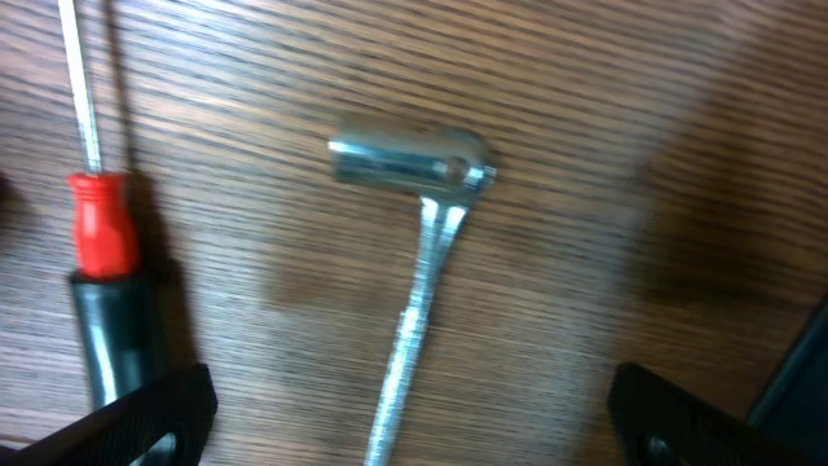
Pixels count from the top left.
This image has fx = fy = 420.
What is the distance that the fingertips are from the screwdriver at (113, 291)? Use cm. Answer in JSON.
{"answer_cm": 7}
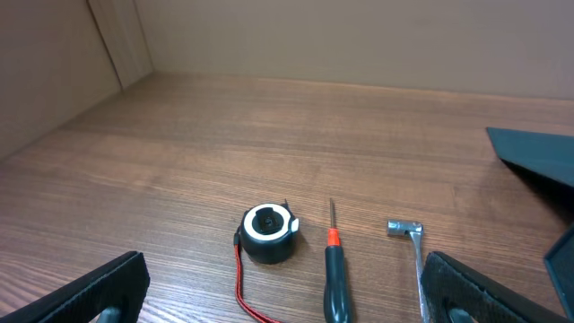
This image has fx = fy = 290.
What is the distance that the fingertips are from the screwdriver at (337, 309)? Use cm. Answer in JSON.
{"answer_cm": 15}
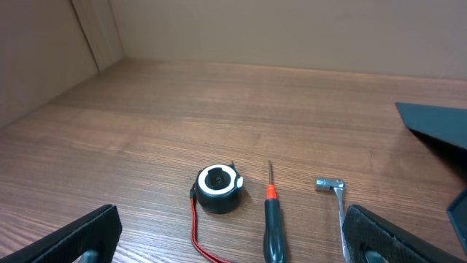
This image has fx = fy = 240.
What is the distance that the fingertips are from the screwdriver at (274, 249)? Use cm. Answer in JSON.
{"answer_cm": 15}
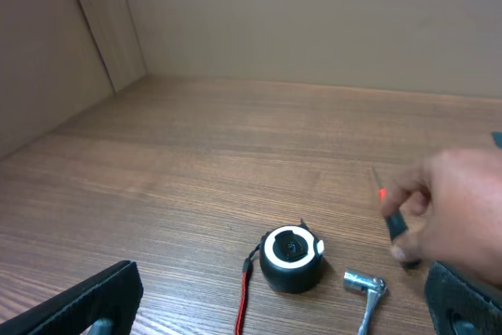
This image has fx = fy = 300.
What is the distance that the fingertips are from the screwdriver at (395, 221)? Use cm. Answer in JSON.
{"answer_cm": 22}
